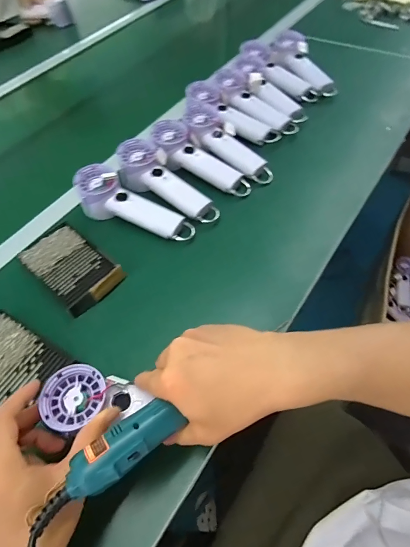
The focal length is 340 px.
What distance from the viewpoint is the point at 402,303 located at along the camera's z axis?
3.944ft

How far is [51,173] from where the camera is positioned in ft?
3.864

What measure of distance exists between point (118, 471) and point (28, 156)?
1135 mm

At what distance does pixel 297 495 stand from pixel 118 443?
252 millimetres

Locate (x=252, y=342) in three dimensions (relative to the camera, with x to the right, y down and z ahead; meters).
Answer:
(0.040, 0.058, 0.279)

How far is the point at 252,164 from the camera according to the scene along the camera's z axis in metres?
0.564

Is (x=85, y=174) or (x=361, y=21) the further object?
(x=361, y=21)

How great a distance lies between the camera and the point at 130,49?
3.858 ft

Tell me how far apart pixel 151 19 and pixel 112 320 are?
1124mm

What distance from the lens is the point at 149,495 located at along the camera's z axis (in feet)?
1.164

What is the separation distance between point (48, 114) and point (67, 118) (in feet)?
0.207

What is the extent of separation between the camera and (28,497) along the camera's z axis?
0.828 ft

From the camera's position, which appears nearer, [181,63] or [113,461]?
[113,461]

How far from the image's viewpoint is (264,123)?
0.621m

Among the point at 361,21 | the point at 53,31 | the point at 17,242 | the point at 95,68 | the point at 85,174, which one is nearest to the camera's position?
the point at 85,174

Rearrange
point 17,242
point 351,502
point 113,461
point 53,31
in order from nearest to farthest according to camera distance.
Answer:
point 113,461 → point 351,502 → point 17,242 → point 53,31

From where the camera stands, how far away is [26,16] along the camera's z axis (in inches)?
40.58

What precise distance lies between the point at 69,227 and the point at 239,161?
29.7 centimetres

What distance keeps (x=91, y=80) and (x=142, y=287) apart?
96.1 cm

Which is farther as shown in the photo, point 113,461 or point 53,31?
point 53,31

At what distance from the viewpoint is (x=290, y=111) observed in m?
0.637

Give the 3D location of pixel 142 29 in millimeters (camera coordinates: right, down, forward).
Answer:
(-216, -843, 1159)

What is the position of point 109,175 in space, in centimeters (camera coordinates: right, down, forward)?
(-14.3, -14.7, 50.4)
